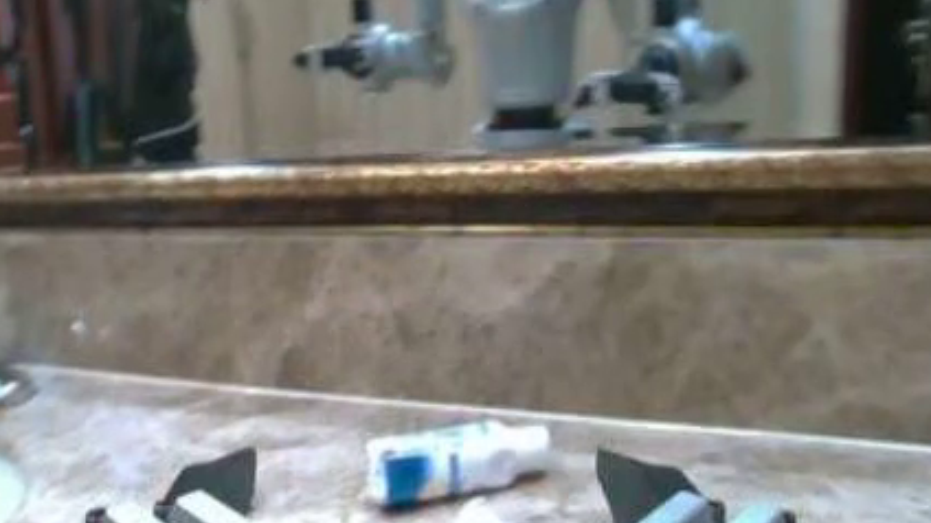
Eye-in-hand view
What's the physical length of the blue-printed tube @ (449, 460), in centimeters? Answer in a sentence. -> The true length of the blue-printed tube @ (449, 460), not its pixel size, is 14.2 centimeters.
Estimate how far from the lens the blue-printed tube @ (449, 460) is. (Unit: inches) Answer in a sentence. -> The depth of the blue-printed tube @ (449, 460) is 21.1 inches.
